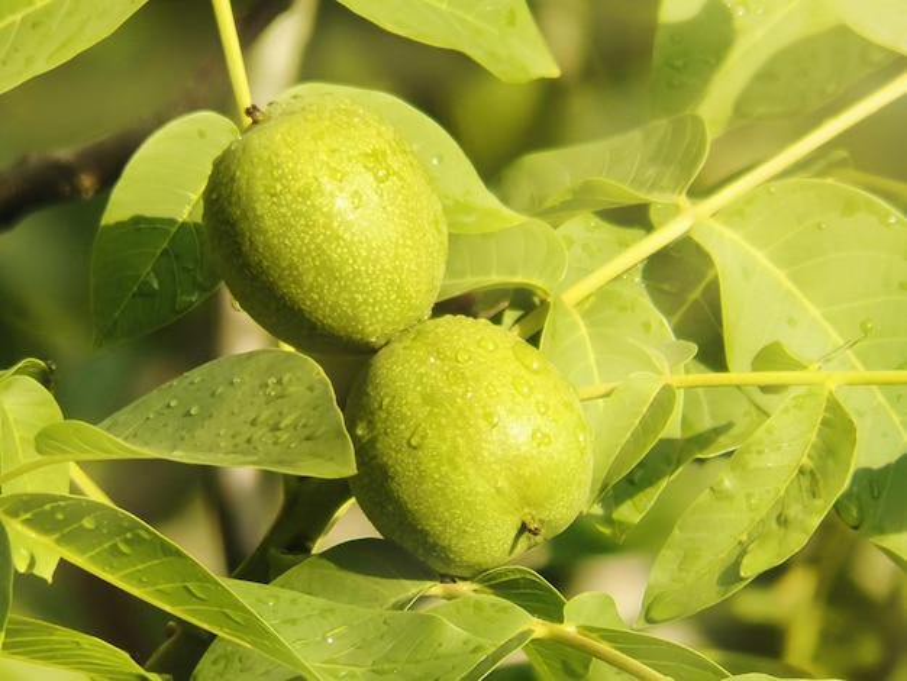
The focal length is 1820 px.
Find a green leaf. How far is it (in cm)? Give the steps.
Pixel: (225, 419)
Endpoints: (39, 436), (341, 413)
Apparent size = √((341 - 39)² + (436 - 413)²) = 303 px
Physical size ≈ 5.0 cm
Depth = focal length × physical size / apparent size = 1820 × 5.0 / 303 = 30.0 cm
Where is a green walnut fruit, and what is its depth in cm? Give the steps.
Pixel: (326, 225)
Endpoints: (265, 115), (390, 335)
Apparent size = √((390 - 265)² + (335 - 115)²) = 253 px
Physical size ≈ 4.6 cm
Depth = focal length × physical size / apparent size = 1820 × 4.6 / 253 = 33.1 cm
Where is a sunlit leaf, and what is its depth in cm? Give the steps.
Pixel: (828, 316)
Endpoints: (778, 183), (906, 560)
Apparent size = √((906 - 778)² + (560 - 183)²) = 398 px
Physical size ≈ 8.4 cm
Depth = focal length × physical size / apparent size = 1820 × 8.4 / 398 = 38.4 cm
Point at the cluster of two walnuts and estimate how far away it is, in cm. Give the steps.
Pixel: (374, 294)
Endpoints: (261, 116), (531, 542)
Apparent size = √((531 - 261)² + (542 - 116)²) = 504 px
Physical size ≈ 9.3 cm
Depth = focal length × physical size / apparent size = 1820 × 9.3 / 504 = 33.6 cm
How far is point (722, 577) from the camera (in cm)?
34.6
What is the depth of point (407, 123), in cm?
37.2
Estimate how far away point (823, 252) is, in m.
0.39
